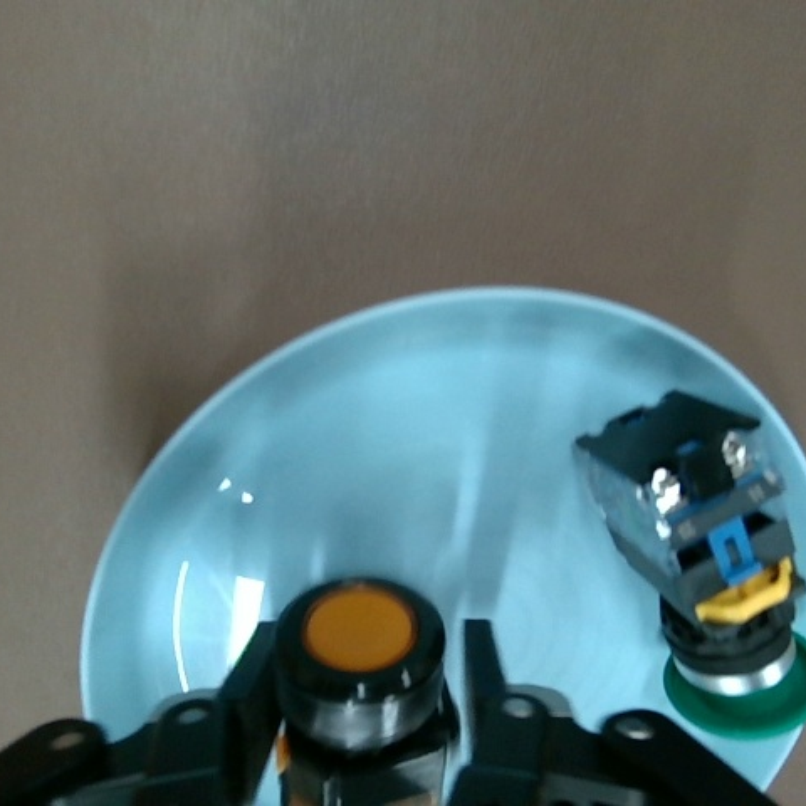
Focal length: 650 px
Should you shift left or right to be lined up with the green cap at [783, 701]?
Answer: right
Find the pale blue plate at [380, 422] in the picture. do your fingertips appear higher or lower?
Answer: Lower.
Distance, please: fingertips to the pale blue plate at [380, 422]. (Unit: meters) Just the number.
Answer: 0.060
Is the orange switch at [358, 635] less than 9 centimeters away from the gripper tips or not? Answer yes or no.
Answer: Yes.
